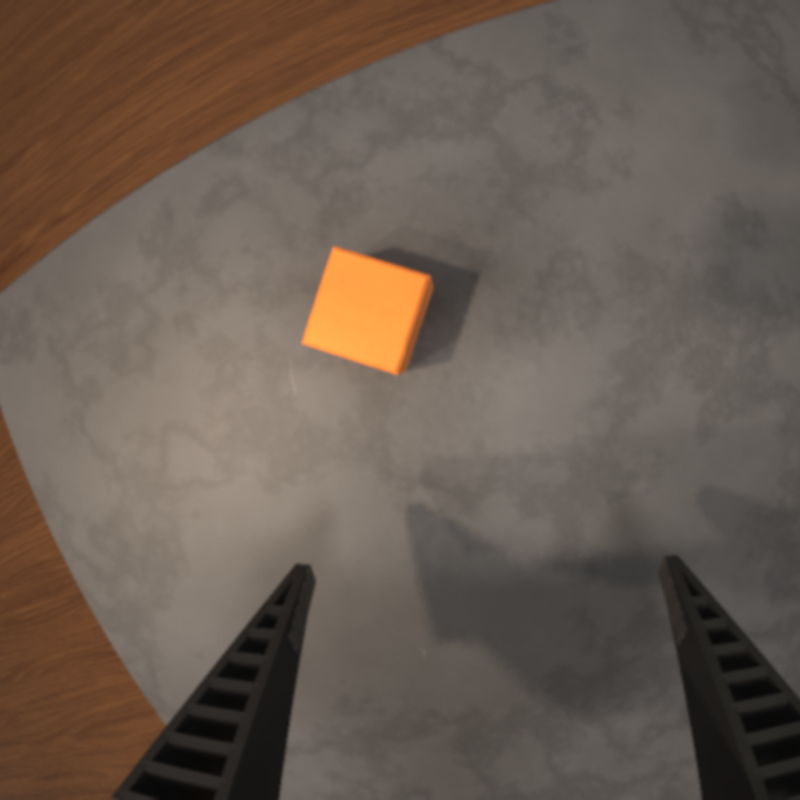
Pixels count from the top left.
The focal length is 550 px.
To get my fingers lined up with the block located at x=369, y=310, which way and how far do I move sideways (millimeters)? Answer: 36 mm left.
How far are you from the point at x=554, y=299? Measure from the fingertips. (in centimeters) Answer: 10.2 cm from the fingertips.
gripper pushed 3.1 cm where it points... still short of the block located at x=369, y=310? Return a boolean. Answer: true
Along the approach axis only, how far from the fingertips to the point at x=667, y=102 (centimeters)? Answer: 13.0 cm.
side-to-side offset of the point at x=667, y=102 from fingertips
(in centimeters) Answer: Should be 7.4 cm right.
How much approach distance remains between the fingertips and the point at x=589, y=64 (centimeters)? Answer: About 13.5 cm, forward only.
